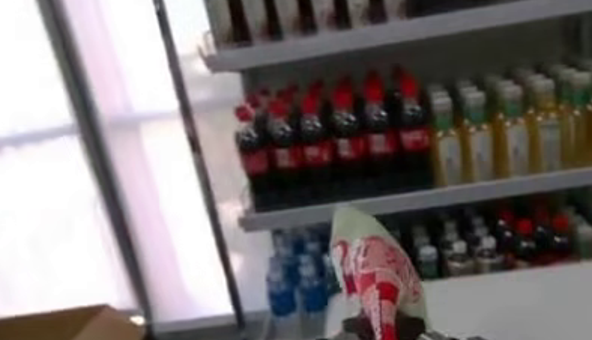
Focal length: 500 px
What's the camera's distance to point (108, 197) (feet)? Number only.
6.2
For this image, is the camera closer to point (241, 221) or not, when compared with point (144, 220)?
yep
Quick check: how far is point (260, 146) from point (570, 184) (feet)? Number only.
2.2
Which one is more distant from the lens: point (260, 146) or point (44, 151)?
point (44, 151)
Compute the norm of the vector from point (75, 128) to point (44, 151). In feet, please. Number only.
0.5
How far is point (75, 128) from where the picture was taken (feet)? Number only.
6.1
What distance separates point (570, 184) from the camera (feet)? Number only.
3.3
